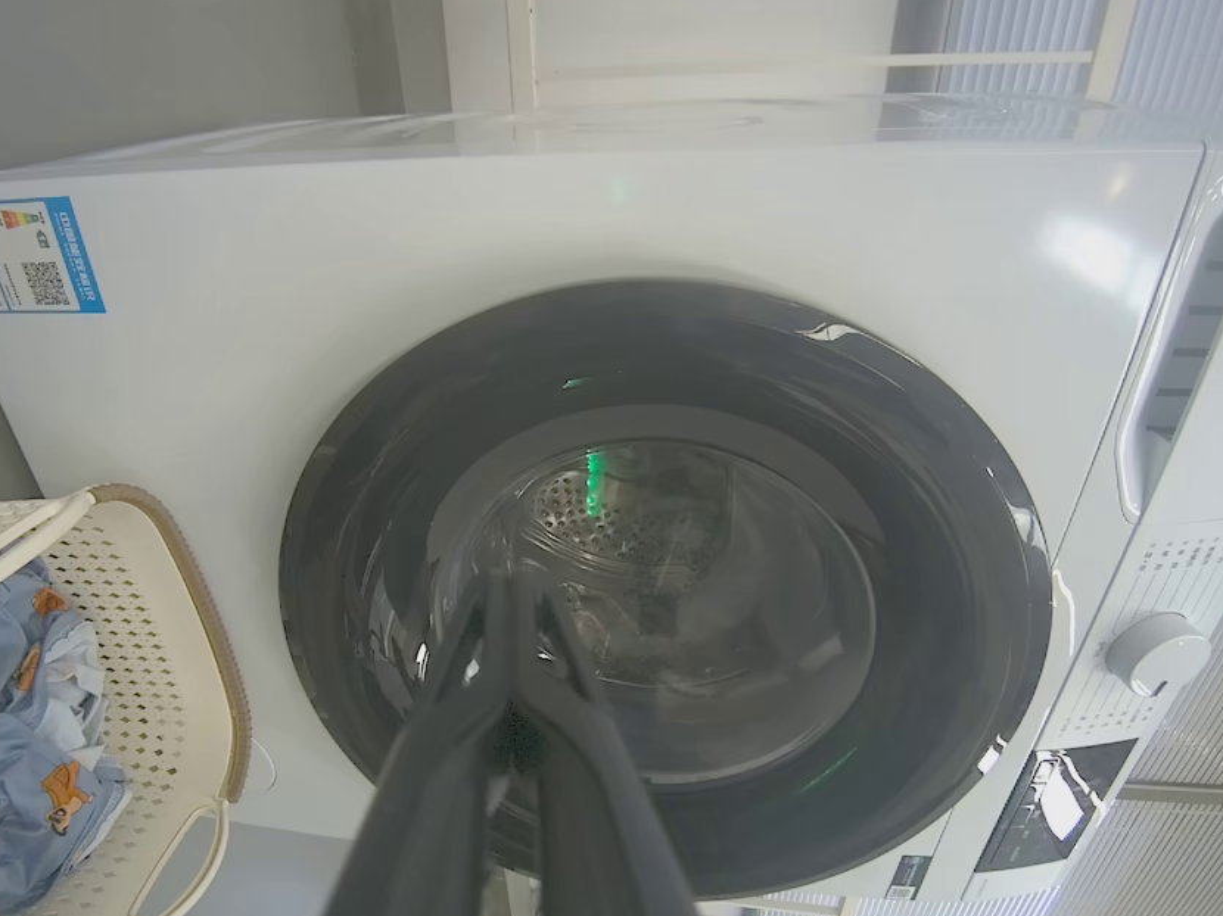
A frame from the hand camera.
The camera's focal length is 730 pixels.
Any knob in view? yes
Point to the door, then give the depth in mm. (914, 539), 385 mm
